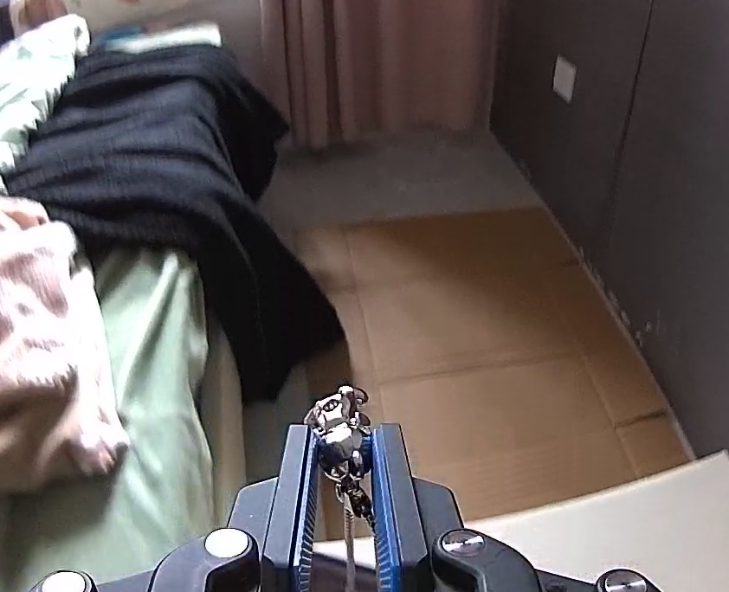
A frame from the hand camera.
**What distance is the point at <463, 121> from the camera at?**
158.8 centimetres

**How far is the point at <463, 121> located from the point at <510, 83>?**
19.6 centimetres

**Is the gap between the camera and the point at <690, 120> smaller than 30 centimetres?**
No

